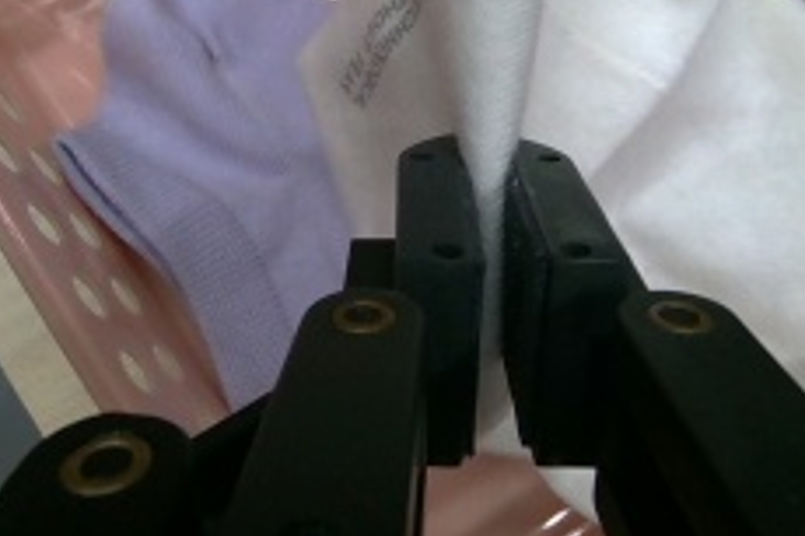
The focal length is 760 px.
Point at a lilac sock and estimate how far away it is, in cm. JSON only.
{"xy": [194, 159], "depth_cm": 16.5}
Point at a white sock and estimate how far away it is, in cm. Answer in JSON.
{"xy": [596, 61], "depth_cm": 12.7}
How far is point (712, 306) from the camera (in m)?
0.078
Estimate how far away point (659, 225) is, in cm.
13.9
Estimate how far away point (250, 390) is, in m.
0.160
